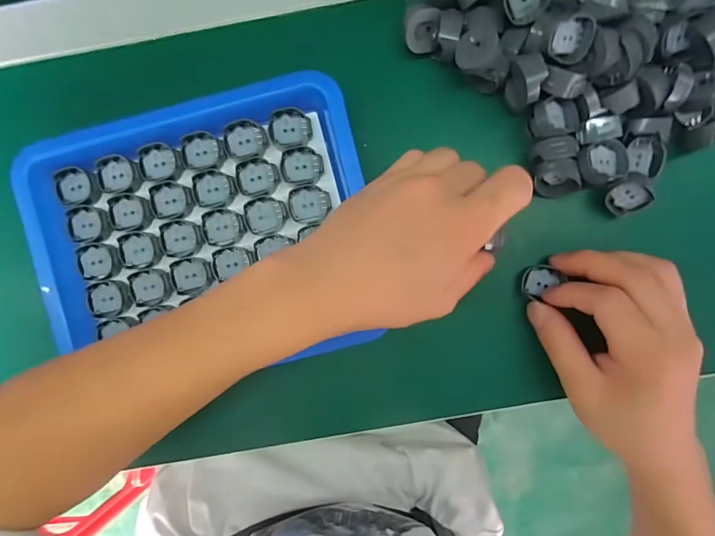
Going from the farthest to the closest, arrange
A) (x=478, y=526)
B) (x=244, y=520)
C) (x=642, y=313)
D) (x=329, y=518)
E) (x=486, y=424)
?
(x=486, y=424), (x=478, y=526), (x=244, y=520), (x=329, y=518), (x=642, y=313)

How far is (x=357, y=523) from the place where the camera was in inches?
12.30

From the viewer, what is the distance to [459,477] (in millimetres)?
365

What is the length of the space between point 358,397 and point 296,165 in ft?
0.599

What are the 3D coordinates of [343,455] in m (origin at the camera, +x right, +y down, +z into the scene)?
(-0.012, 0.163, 0.360)

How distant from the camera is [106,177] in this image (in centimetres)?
27.7

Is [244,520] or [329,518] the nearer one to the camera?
[329,518]

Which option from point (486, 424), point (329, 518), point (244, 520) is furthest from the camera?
point (486, 424)

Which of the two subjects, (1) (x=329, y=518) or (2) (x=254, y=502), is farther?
(2) (x=254, y=502)

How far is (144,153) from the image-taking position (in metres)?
0.275

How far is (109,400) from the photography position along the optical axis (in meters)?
0.201

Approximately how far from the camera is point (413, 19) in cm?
25.7

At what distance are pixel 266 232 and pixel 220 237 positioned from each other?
0.102ft

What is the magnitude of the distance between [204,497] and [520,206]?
34.5 centimetres

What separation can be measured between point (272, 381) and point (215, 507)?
0.143m

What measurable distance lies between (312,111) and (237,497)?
0.317 metres

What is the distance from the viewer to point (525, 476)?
3.374ft

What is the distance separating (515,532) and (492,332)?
97.5cm

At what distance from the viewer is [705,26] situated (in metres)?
0.232

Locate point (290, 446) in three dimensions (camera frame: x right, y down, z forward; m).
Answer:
(-0.059, 0.157, 0.363)

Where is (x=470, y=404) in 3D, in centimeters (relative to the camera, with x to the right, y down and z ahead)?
(8.7, 10.5, 31.8)

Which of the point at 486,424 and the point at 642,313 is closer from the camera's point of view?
the point at 642,313

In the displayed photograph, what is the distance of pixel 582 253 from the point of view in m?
0.256
